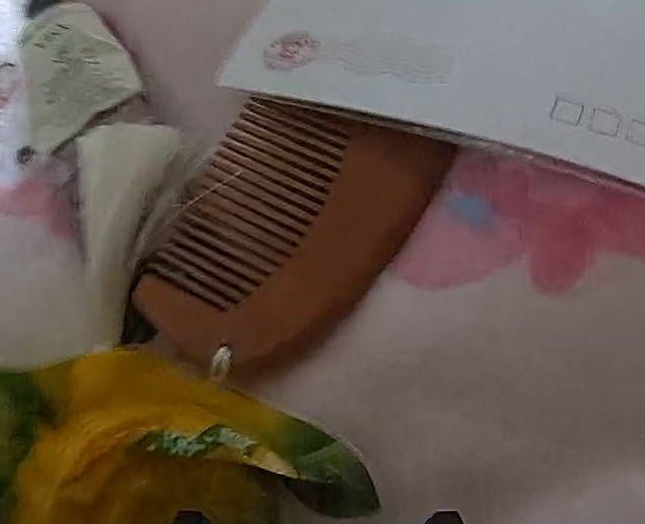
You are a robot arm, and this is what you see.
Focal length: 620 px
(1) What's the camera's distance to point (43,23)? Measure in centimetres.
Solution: The depth is 18.1 centimetres.
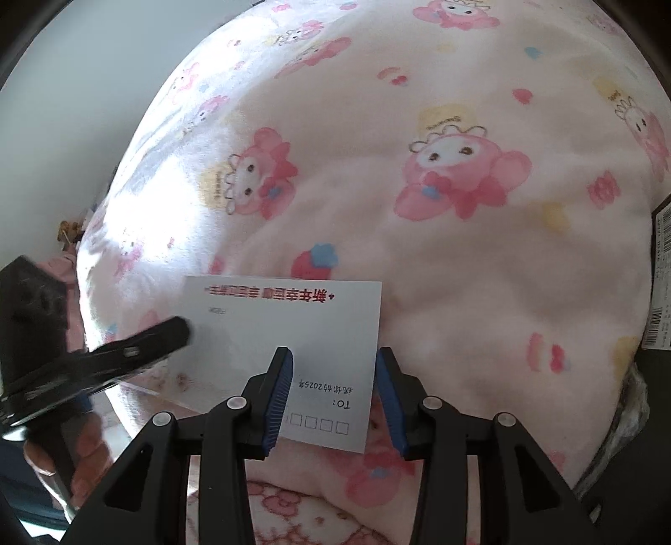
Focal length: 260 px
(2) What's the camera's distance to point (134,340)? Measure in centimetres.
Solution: The depth is 9.8 centimetres.
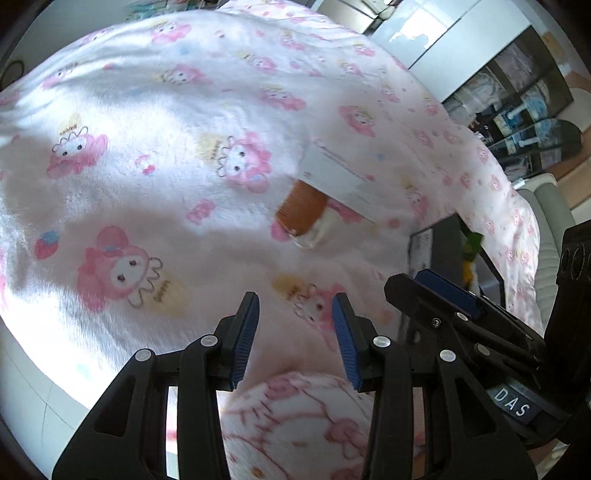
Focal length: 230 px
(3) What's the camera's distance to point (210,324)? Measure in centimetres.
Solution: The depth is 16.3 centimetres.
